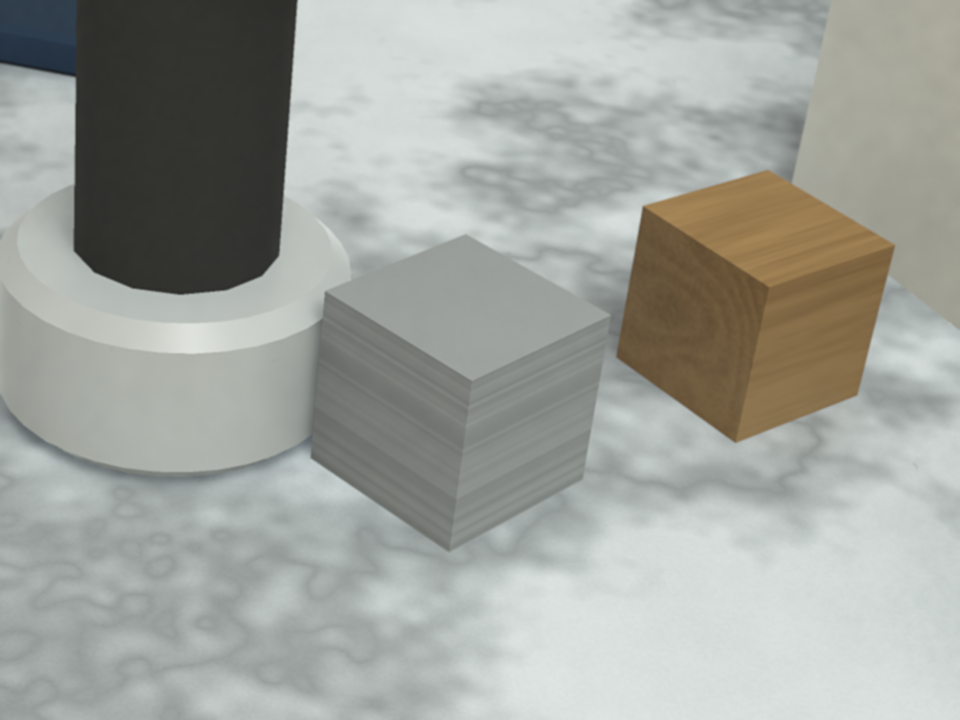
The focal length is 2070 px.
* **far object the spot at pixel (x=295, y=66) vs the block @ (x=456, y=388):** spot at pixel (x=295, y=66)
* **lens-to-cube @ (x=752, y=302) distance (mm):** 421
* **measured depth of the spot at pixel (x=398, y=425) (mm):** 391
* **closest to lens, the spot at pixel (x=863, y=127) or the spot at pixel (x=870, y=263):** spot at pixel (x=870, y=263)
